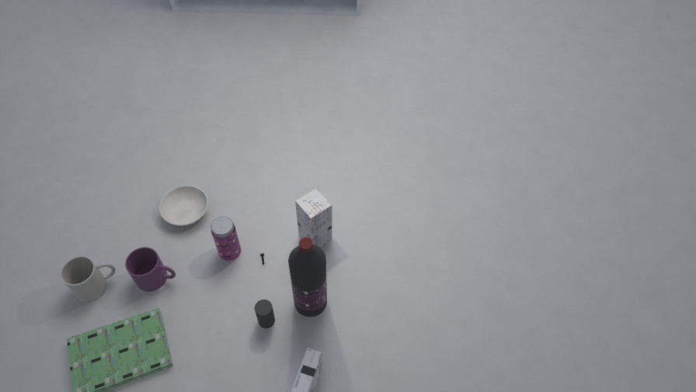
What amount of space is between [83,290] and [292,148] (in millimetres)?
733

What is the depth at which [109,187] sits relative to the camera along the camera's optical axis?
1693mm

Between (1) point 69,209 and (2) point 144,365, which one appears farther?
(1) point 69,209

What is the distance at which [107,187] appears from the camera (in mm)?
1693

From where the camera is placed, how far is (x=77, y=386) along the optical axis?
133.8 cm

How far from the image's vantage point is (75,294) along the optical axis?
1450 millimetres

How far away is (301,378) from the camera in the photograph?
1.284 meters

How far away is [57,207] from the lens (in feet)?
5.412

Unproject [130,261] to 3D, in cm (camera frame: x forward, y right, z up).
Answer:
(147.0, -57.2, -17.2)

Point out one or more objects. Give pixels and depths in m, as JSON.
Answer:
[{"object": "cylinder", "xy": [265, 313], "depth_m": 1.385}, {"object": "box", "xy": [314, 218], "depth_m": 1.443}, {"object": "bottle", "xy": [308, 278], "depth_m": 1.285}, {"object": "mug", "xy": [82, 272], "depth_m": 1.501}]

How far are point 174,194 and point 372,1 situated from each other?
114.1 cm

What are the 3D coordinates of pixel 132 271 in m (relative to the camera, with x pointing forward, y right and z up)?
(1.490, -0.573, -0.201)

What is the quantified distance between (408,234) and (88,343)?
89.3 cm

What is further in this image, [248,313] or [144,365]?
[248,313]

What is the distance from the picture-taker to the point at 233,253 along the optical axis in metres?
1.532

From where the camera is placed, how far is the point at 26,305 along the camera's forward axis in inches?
58.01

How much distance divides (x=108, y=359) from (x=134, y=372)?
77 millimetres

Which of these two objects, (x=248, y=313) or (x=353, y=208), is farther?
(x=353, y=208)
